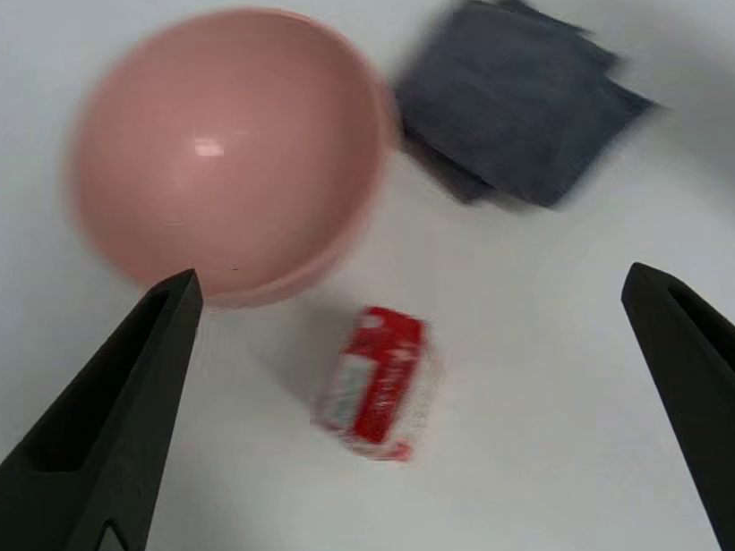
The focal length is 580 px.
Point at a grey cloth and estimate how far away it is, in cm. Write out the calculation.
Pixel: (516, 110)
Opposite edges: (437, 176), (580, 28)
Apparent size = √((580 − 437)² + (176 − 28)²) = 206 px
Actual size ≈ 10.6 cm
Depth = focal length × actual size / apparent size = 580 × 10.6 / 206 = 29.8 cm
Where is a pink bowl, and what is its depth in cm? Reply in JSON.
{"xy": [237, 128], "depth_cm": 32.5}
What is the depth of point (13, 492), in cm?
7.1
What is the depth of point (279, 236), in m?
0.319
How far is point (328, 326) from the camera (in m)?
0.307
